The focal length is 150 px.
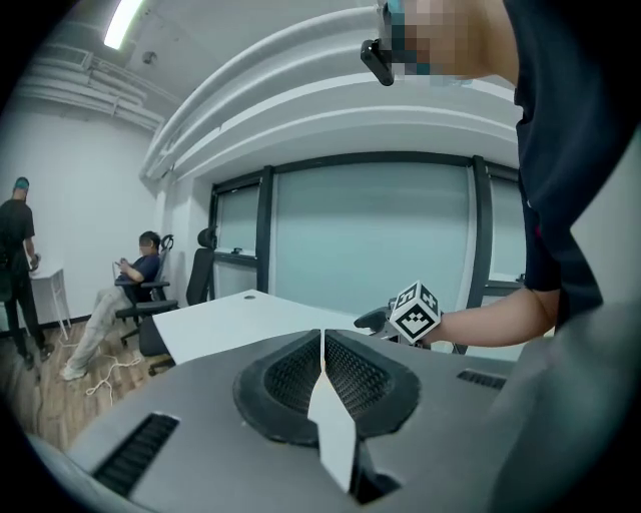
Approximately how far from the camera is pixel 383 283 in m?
1.04

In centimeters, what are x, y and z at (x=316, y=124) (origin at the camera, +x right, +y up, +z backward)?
(-3.0, 84.0, -78.9)

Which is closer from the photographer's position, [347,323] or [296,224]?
[347,323]

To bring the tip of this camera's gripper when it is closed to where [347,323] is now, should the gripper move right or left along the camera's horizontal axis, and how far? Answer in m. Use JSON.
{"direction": "right", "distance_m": 0.108}

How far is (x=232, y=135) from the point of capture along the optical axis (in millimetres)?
996

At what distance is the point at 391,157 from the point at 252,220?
1.36 meters

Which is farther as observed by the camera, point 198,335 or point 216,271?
point 216,271

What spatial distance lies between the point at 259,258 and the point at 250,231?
1.147 ft

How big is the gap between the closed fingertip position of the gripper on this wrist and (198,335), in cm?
58.5

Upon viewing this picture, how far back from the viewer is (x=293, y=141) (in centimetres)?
88.6

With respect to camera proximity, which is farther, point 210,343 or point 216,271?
point 216,271

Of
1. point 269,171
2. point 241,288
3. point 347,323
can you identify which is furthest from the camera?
point 241,288

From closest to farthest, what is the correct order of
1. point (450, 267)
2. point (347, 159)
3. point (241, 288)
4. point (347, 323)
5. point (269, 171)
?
point (347, 323) → point (450, 267) → point (347, 159) → point (269, 171) → point (241, 288)

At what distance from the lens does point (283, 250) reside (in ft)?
4.38

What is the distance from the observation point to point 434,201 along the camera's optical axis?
87.5cm

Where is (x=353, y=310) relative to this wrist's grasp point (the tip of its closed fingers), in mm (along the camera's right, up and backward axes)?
(238, -375, -1024)

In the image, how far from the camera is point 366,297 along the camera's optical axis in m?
1.09

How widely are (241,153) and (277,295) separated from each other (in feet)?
4.27

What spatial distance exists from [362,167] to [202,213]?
180.2cm

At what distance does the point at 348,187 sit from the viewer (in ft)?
3.58

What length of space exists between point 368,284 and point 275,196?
110.7 centimetres

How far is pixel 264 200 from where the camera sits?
1.26 metres

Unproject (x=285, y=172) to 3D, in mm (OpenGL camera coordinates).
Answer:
(-329, 765, -1272)

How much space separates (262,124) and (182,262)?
174.6cm

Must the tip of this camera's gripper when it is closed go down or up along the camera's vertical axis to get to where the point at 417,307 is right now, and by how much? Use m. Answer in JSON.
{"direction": "down", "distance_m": 0.033}

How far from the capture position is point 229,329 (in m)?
0.49

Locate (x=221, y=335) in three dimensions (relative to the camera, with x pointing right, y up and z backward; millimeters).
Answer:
(-360, -287, -450)
